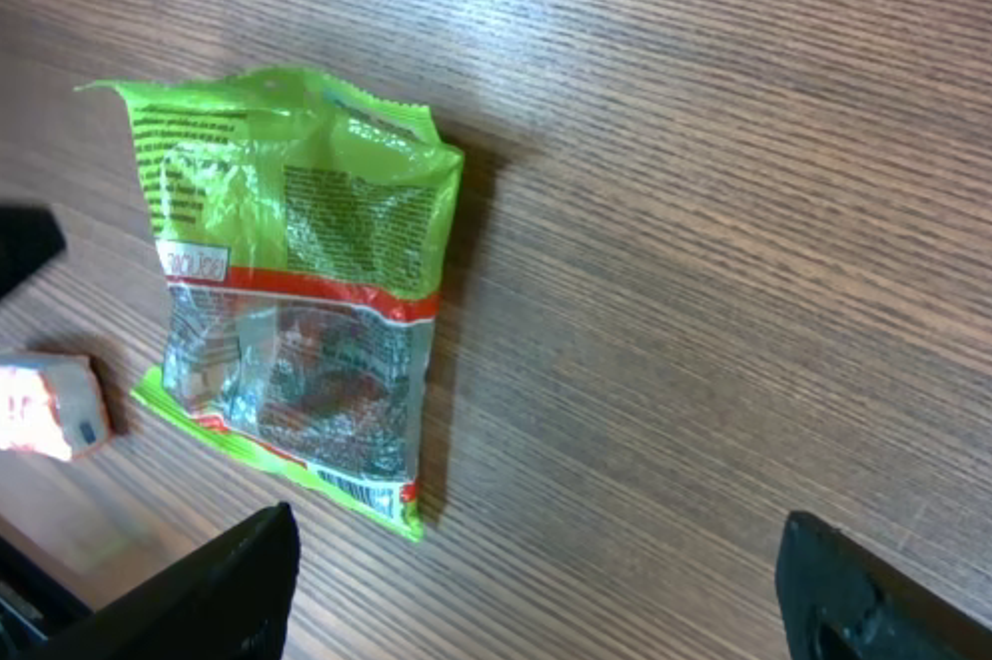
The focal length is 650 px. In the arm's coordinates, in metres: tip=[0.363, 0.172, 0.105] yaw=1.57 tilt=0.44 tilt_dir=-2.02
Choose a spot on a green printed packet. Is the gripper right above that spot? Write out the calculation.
Green printed packet: at (300, 170)
Spot straight below the gripper: (687, 336)
Gap right in the image ~ -0.126 m
Gap up in the image ~ 0.048 m
Image right, in the arm's axes = (cos(yaw), sin(yaw)) = (cos(1.57), sin(1.57)) = (0.001, 1.000)
Image up, in the arm's axes = (-sin(yaw), cos(yaw)) = (-1.000, 0.001)
Move = gap right * image right + gap up * image up = -0.126 * (0.001, 1.000) + 0.048 * (-1.000, 0.001) = (-0.048, -0.126) m
Target = tip + move = (0.363, 0.172) + (-0.048, -0.126) = (0.315, 0.046) m
Length of the move = sqrt((-0.048)**2 + (-0.126)**2) = 0.135 m
Lined up (within 0.02 m)? 0.135 >= 0.02, so no
